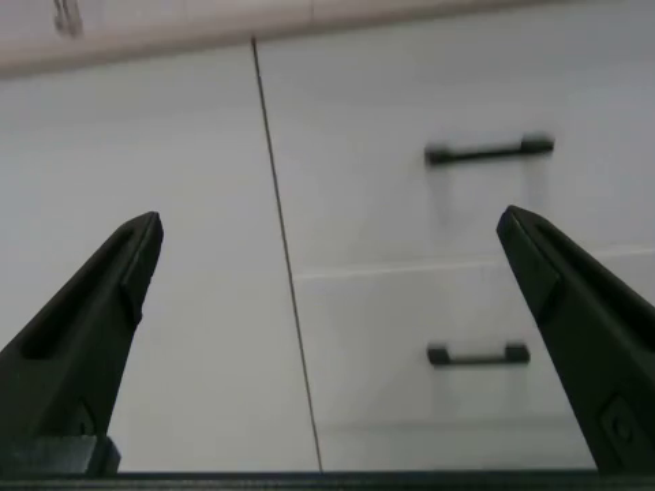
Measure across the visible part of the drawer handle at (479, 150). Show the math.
Real span ≈ 10.7 cm
Endpoints: (424, 156), (553, 143)
Span in the image = √((553 − 424)² + (156 − 143)²) = 130 px
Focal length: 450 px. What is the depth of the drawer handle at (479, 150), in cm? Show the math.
Depth = focal length × real span / span in the image = 450 × 10.7 / 130 = 37.0 cm
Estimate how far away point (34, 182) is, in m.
0.427
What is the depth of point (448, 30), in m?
0.345
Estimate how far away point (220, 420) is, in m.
0.546
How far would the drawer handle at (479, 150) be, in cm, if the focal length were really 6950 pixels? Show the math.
Depth = focal length × real span / span in the image = 6950 × 10.7 / 130 = 572.0 cm
